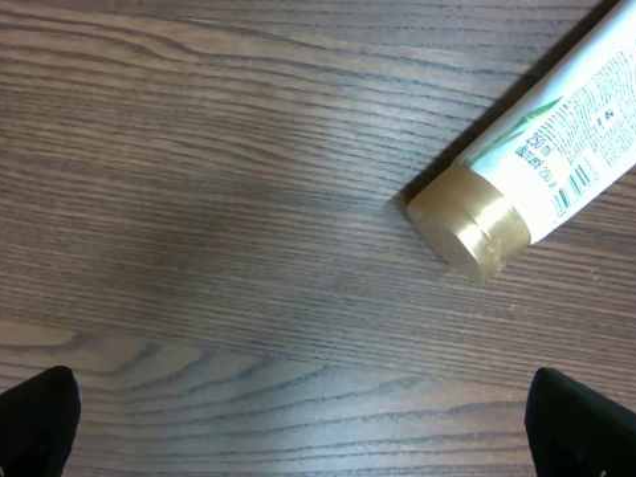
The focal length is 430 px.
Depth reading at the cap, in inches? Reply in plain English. The distance between the lens and the cap is 6.7 in.
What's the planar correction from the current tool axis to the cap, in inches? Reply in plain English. Before approaching the cap, the arm must first move 2.7 in to the right and 0.2 in up.
